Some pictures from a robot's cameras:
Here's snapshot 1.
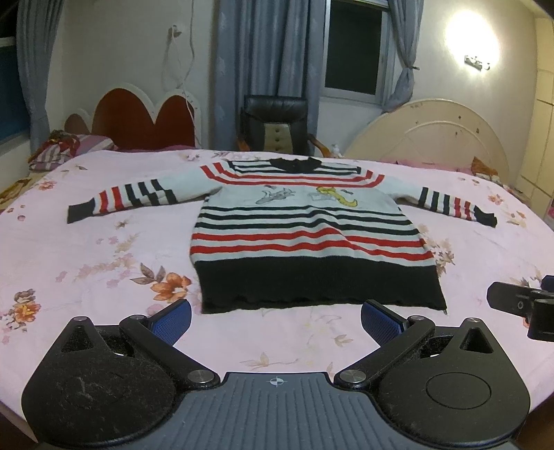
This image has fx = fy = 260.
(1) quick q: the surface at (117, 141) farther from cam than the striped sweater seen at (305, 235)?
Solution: Yes
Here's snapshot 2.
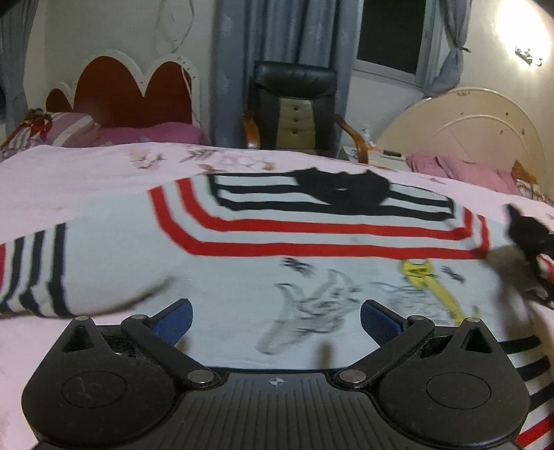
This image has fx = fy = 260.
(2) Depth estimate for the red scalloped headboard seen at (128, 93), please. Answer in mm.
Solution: 1252 mm
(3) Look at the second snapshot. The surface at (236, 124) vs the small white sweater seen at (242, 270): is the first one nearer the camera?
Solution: No
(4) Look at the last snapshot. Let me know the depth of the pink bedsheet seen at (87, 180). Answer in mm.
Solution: 327 mm
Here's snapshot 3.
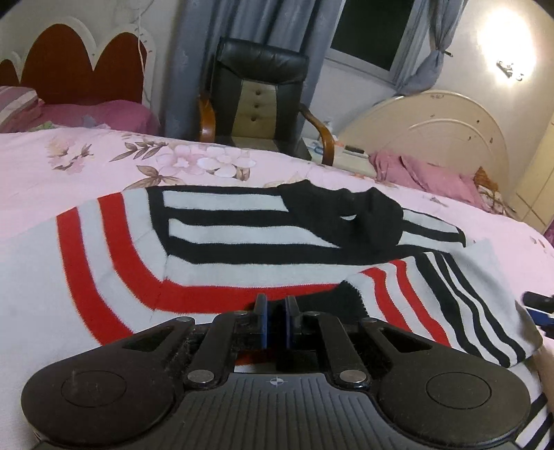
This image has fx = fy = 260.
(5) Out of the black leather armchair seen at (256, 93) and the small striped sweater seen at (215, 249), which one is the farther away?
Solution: The black leather armchair
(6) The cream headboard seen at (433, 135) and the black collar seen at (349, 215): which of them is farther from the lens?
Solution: The cream headboard
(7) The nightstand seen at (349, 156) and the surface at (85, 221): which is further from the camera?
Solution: The nightstand seen at (349, 156)
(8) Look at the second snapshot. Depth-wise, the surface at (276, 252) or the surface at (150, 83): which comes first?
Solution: The surface at (276, 252)
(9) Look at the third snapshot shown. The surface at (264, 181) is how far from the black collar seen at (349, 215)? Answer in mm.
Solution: 94 mm
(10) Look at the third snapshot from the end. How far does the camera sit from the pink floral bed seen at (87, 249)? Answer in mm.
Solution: 337 mm
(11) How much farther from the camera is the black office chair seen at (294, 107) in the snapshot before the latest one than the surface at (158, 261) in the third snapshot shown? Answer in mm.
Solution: 1036 mm
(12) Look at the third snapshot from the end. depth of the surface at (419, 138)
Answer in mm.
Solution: 1845 mm
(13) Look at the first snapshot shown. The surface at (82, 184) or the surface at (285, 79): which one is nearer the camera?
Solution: The surface at (82, 184)
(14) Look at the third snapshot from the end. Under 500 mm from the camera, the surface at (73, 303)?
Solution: Yes
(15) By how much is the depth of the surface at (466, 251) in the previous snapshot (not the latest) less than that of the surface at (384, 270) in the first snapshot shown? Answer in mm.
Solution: 98 mm
